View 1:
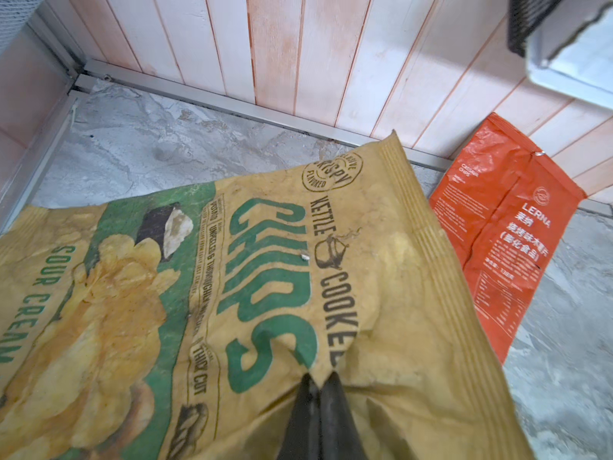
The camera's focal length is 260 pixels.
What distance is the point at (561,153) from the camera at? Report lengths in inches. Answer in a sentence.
The depth is 15.0 in.
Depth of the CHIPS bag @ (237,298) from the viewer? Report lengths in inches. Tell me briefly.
Looks like 4.7 in.
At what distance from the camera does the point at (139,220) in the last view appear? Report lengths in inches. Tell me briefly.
6.9 in.
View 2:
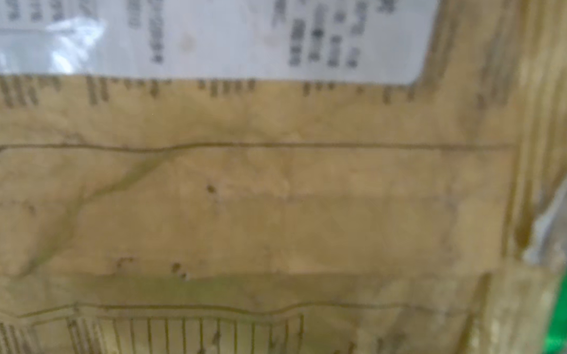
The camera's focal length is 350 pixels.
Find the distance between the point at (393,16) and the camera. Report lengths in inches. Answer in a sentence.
It's about 2.7 in away.
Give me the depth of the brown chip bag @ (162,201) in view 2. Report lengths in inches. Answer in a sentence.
The depth is 3.0 in.
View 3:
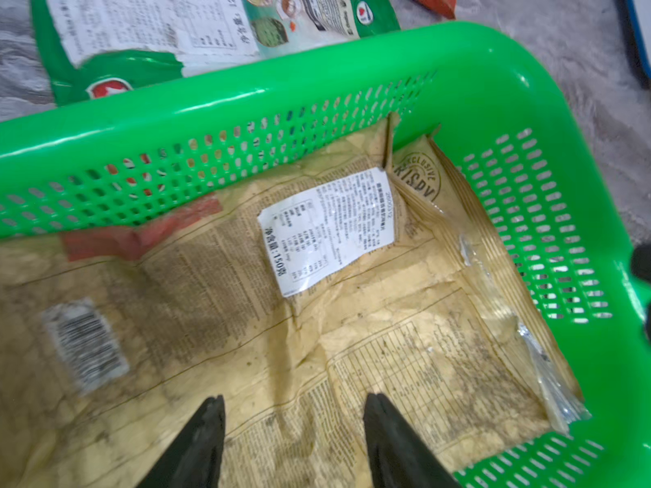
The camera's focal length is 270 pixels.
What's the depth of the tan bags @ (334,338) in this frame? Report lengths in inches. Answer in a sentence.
The depth is 6.7 in.
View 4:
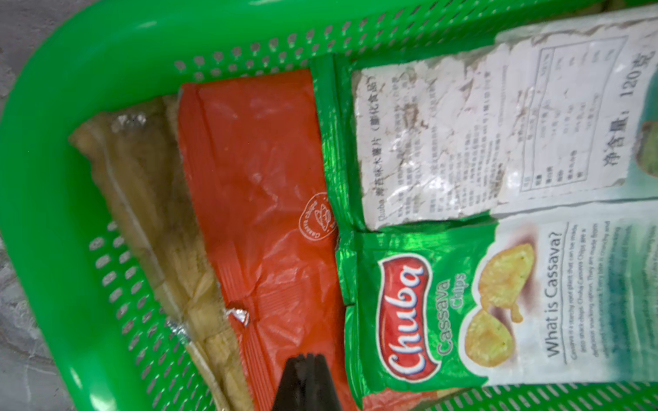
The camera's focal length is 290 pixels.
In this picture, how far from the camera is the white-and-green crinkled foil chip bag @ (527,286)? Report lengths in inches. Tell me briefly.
Looks like 6.9 in.
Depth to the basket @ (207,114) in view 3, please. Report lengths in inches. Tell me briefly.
Approximately 4.4 in.
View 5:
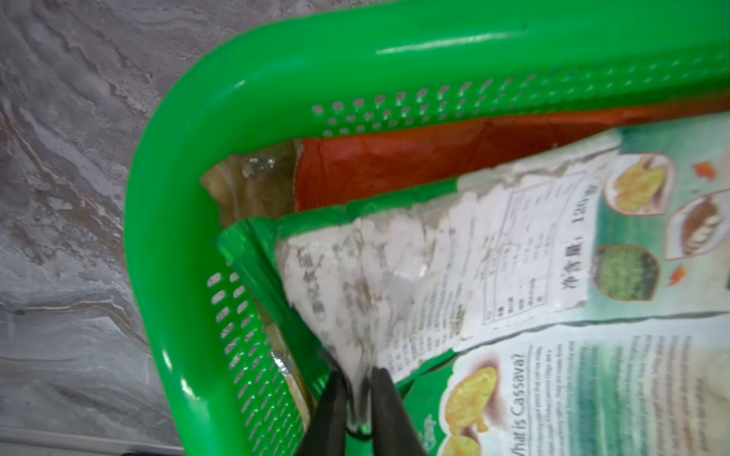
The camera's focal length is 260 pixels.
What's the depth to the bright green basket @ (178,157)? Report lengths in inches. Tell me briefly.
3.1 in or so.
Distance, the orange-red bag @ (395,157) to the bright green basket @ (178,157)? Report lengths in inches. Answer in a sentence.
It comes to 3.1 in.
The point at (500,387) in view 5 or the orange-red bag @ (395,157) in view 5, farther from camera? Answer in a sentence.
I think the point at (500,387) in view 5.
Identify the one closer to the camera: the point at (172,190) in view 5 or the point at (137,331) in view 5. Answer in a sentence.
The point at (172,190) in view 5 is in front.
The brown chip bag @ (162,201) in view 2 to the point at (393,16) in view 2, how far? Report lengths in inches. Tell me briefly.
Best guess: 2.2 in.
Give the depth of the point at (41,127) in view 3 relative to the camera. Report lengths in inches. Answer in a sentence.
I'd estimate 3.5 in.
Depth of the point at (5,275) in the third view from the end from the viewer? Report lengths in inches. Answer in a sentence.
Its depth is about 4.1 in.
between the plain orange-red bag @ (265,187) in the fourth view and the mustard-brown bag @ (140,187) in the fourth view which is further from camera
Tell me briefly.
Probably the plain orange-red bag.
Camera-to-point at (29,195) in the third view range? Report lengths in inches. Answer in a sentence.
That's 3.8 in.
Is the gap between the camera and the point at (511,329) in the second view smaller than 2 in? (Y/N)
N
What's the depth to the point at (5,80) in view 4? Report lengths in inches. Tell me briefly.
6.0 in.
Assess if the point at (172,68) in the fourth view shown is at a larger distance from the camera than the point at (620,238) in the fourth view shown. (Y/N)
N
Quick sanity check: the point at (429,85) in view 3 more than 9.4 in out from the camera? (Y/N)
N
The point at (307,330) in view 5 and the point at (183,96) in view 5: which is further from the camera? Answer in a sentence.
The point at (307,330) in view 5 is more distant.
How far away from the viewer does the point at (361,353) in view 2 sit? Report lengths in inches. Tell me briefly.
Looks like 3.9 in.
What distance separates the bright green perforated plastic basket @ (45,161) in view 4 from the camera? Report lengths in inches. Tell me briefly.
Approximately 3.5 in.
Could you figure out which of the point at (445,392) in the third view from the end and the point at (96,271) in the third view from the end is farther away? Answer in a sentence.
That's the point at (445,392) in the third view from the end.
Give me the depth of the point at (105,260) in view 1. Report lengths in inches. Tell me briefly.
6.4 in.
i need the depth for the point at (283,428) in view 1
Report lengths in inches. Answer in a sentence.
I'd estimate 3.3 in.
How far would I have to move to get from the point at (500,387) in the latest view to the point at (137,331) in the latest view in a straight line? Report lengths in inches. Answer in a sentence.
That's roughly 10.1 in.
